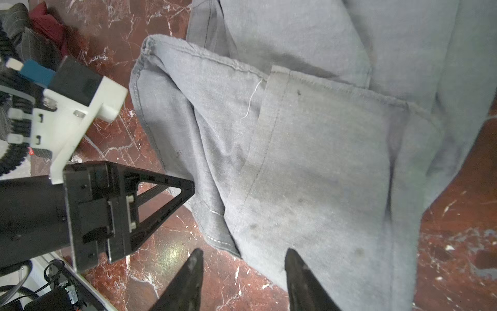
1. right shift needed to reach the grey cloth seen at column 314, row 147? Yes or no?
Yes.
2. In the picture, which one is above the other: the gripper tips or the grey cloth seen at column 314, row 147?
The grey cloth seen at column 314, row 147.
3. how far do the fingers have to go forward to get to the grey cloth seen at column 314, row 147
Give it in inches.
1.8
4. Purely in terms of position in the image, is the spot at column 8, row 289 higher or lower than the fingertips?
Lower.
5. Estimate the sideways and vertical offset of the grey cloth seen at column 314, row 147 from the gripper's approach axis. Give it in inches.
right by 2.0, up by 1.6
